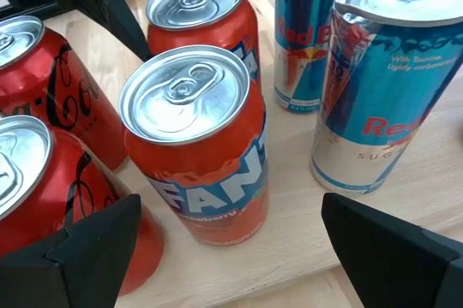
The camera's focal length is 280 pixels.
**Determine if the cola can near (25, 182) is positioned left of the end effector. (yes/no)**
yes

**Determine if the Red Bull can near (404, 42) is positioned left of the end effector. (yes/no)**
no

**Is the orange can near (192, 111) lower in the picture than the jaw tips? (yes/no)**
No.

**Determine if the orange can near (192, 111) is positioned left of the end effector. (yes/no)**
yes

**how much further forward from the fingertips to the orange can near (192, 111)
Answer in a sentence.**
Depth-wise, along the approach, the orange can near (192, 111) lies in front of the fingers by 1.2 cm.

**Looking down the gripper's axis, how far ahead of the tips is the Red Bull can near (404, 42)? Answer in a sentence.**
For the fingertips to be even with the Red Bull can near (404, 42), the arm must advance 1.1 cm.

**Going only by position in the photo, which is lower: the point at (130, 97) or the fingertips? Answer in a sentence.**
The fingertips are lower in the photo.

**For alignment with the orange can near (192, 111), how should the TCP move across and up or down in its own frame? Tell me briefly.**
Shift 1.7 cm to the left and 3.4 cm up.

